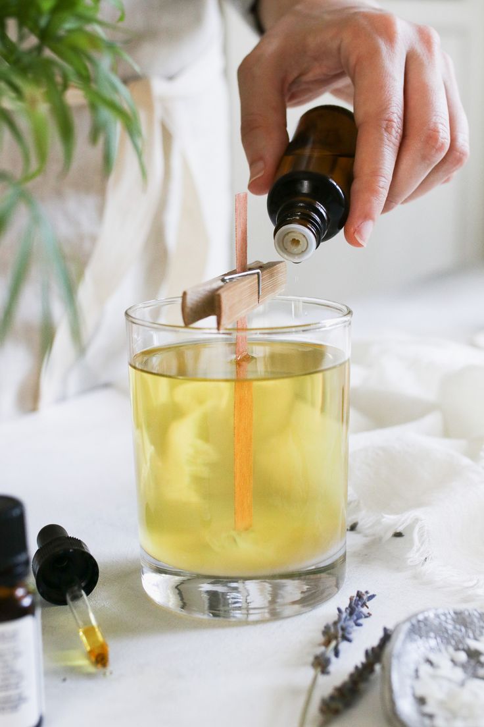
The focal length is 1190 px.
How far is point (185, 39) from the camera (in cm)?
59.8
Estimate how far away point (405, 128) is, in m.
0.452
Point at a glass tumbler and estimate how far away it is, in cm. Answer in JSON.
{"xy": [241, 456], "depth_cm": 37.5}
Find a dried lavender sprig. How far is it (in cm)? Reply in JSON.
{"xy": [343, 627], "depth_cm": 36.9}
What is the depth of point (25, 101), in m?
0.354
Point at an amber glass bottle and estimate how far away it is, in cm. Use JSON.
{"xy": [314, 182], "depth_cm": 42.3}
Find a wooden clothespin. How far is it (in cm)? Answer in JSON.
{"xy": [233, 293], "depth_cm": 35.8}
